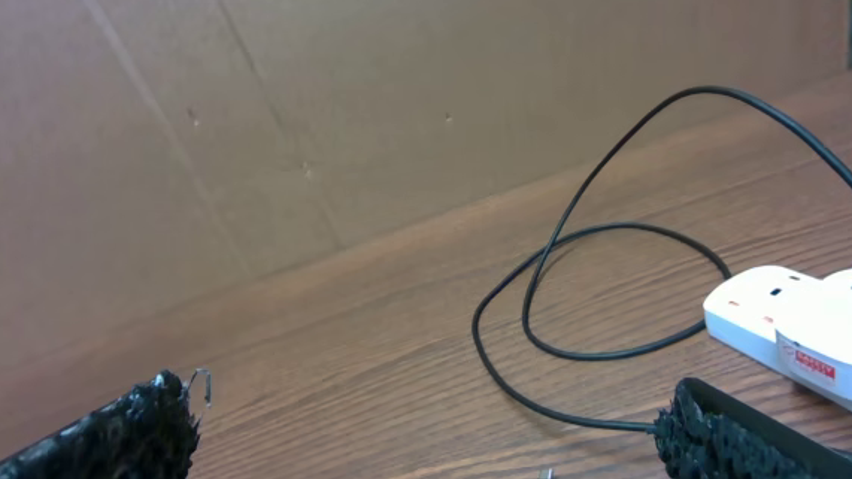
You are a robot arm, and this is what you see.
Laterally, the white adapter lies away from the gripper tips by 18.5 centimeters to the right.
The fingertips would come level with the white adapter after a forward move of 11.3 centimeters.
